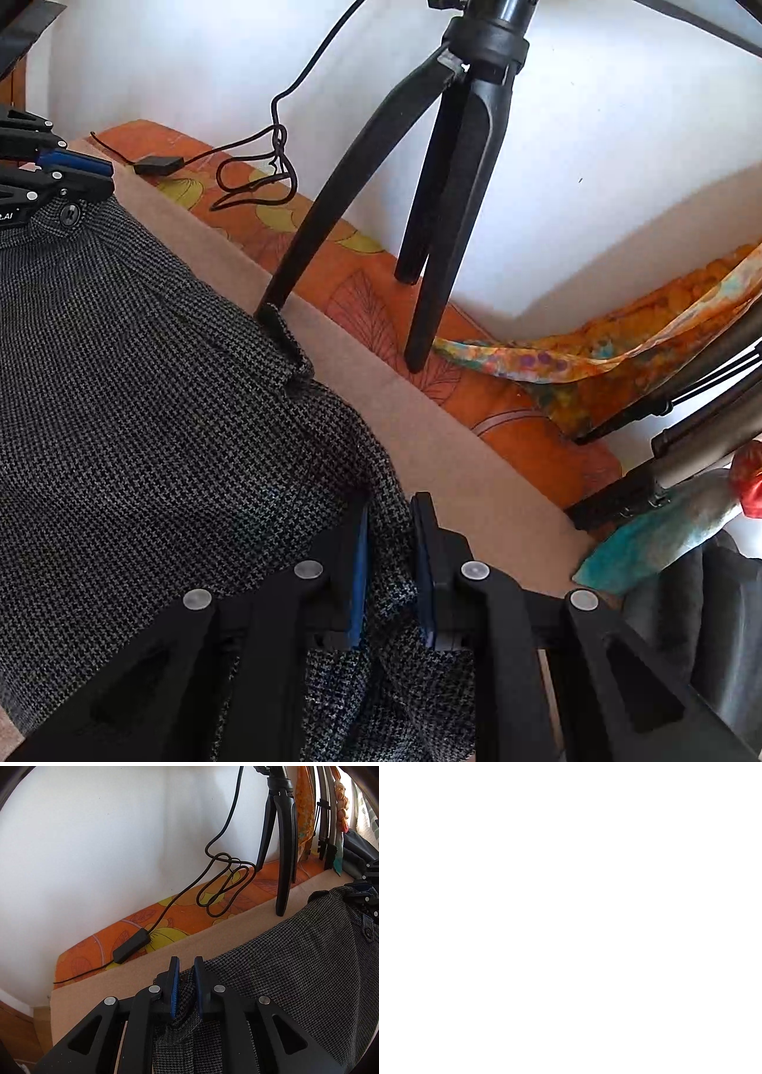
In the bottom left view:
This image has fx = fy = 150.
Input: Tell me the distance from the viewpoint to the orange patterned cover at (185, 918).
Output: ~8.3 inches
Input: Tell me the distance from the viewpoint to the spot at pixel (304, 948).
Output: ~4.3 inches
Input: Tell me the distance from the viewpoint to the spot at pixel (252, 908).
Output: ~7.3 inches
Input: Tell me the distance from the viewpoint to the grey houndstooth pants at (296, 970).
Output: ~4.0 inches
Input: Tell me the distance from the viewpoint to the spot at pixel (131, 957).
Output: ~7.5 inches
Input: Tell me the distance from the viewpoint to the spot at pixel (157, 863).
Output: ~7.8 inches
